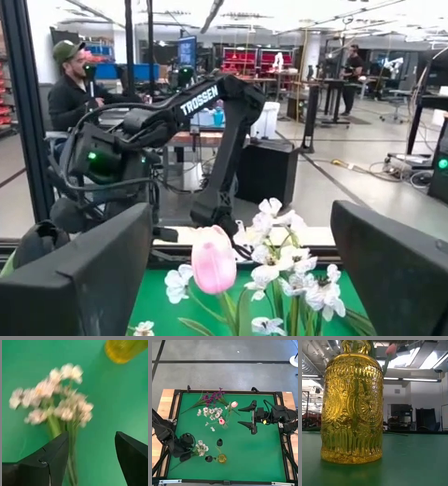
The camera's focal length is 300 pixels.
[request] dist the seated person @ (83, 84) to point (138, 130), in centimeters? Spell it out.
[reply] Two hundred fourteen centimetres
[request] Work out how far point (29, 140) is from point (387, 159). In centimeters, please. Spell it out.
[reply] Four hundred eleven centimetres
[request] In terms of distance to the camera, which is greater: point (387, 159) or the seated person @ (83, 84)?
[reply] Point (387, 159)
[request] Depth of point (305, 147) from the viewer, in centimeters? Spell it out.
[reply] Four hundred forty-two centimetres
[request] How far off is point (332, 321) from point (305, 147), in centimeters? Spell it out.
[reply] Four hundred three centimetres
[request] How far apart, point to point, are point (412, 138) and point (425, 181), in centimeters? Spell it out.
[reply] Sixty-three centimetres
[request] distance from camera to point (138, 130), in centimeters? Spell it out.
[reply] Forty-three centimetres
[request] 100 centimetres: is point (425, 181) farther than that from the camera? True or false?
[reply] True
